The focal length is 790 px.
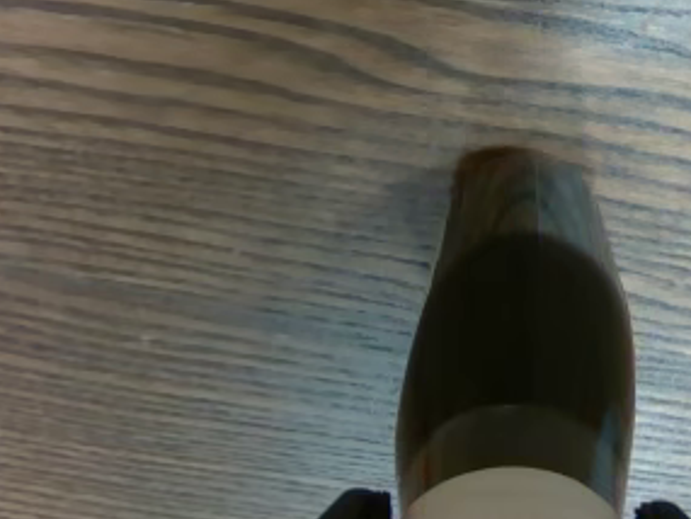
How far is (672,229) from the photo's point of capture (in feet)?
0.523

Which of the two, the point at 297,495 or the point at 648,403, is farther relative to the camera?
the point at 297,495

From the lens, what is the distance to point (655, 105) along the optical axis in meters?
0.150

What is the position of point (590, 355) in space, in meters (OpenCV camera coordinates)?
(0.033, 0.013, 0.102)

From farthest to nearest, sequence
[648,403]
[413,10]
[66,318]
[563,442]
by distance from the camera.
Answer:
[66,318] → [648,403] → [413,10] → [563,442]

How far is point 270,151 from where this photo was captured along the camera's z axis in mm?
172

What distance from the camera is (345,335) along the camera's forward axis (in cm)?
18.6

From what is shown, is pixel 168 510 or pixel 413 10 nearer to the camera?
pixel 413 10

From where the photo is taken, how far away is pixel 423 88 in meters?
0.160

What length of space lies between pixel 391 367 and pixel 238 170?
0.056m

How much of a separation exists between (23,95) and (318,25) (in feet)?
0.213

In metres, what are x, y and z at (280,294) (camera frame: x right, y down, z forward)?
(-0.014, 0.008, 0.185)

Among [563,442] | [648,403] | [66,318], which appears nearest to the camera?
[563,442]

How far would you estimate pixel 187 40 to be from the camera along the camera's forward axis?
16.6 cm

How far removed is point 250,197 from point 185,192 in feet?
0.047

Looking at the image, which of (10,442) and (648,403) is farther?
(10,442)

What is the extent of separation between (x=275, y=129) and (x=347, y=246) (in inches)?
1.15

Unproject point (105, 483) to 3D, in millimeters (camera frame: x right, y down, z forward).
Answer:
(-60, 58, 218)

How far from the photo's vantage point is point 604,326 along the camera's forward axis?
4.27 inches

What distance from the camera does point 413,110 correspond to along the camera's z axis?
0.162 metres

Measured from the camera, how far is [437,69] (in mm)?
157

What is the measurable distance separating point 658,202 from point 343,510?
0.104 metres

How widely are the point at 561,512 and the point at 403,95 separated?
10.3cm
